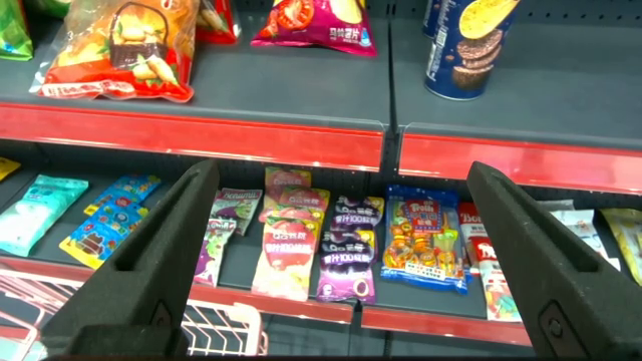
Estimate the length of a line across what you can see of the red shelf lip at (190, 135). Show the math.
Real size ≈ 4.0 cm
Endpoints: (189, 155), (192, 118)
Apparent size = √((192 - 189)² + (155 - 118)²) = 37 px
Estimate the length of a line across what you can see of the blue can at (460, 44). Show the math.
Real size ≈ 6.5 cm
Endpoints: (434, 38), (499, 53)
Apparent size = √((499 - 434)² + (53 - 38)²) = 67 px
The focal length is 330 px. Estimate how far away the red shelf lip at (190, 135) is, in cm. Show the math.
Distance from the camera = focal length · real size / apparent size = 330 · 4.0 / 37 = 35.7 cm
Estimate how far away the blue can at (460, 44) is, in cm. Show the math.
Distance from the camera = focal length · real size / apparent size = 330 · 6.5 / 67 = 32.0 cm
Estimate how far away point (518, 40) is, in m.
0.475
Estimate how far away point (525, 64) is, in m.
0.426
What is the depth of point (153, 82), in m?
0.358
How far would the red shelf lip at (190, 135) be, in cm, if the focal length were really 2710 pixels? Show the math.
Distance from the camera = focal length · real size / apparent size = 2710 · 4.0 / 37 = 293.0 cm
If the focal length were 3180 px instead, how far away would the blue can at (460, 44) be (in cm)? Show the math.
Distance from the camera = focal length · real size / apparent size = 3180 · 6.5 / 67 = 308.5 cm
